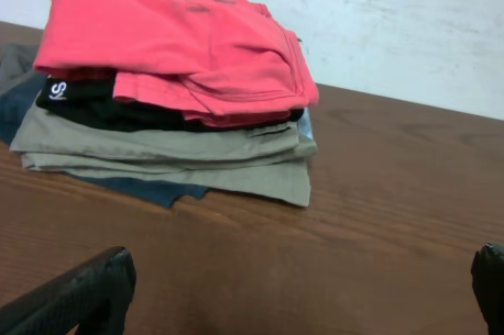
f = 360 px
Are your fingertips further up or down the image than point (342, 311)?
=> In the image, the fingertips appear further up.
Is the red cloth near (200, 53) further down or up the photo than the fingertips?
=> In the photo, the red cloth near (200, 53) appears further up.
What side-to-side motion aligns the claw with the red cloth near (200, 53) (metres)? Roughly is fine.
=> Something like 0.09 m to the left.
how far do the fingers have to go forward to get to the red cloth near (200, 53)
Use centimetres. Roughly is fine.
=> Looks like 23 cm.
